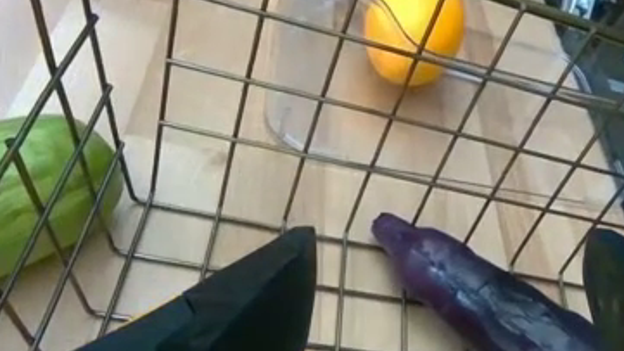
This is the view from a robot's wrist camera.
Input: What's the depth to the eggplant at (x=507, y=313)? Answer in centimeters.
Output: 22.3
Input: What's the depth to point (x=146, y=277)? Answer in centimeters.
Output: 22.2
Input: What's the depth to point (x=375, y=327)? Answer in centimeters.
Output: 23.7
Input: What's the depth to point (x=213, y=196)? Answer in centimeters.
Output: 25.4
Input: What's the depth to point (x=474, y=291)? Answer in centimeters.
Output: 22.9
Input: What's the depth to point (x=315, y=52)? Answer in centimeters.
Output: 33.2
